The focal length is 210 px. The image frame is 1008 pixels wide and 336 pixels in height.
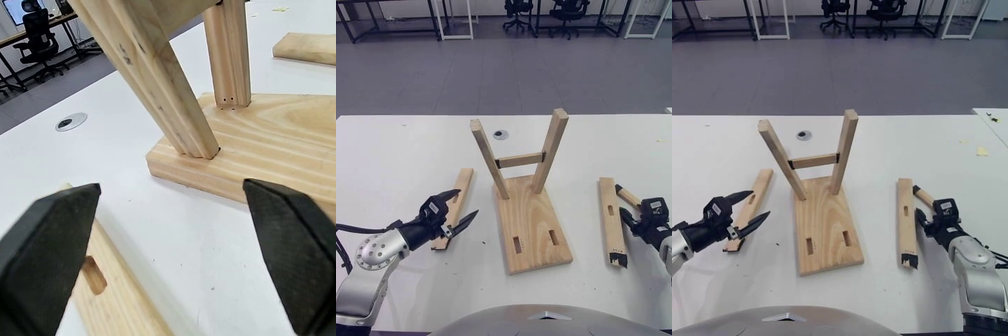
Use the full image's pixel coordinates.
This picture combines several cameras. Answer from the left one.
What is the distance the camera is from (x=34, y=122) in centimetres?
42.0

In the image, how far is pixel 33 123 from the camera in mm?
418

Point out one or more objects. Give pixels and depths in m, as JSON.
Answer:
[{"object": "board", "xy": [289, 148], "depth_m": 0.184}]

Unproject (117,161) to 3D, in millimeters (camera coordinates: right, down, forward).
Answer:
(-67, -9, 277)

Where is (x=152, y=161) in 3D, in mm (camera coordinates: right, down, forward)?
(-16, -6, 223)

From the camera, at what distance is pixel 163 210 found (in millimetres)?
201

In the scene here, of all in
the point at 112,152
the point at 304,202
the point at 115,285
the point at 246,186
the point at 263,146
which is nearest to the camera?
the point at 304,202

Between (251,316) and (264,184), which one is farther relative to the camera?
(251,316)

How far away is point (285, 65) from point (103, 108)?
326 millimetres

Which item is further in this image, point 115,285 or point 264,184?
point 115,285

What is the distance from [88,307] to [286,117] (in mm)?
231

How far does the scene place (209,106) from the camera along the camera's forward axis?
0.851 feet

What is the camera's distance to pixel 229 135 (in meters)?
0.21

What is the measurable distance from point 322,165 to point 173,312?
150 millimetres

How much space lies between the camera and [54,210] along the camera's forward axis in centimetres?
6.3

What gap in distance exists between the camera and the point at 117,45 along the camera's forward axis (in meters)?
0.13

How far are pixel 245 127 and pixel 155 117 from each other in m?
0.10

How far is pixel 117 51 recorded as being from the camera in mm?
135
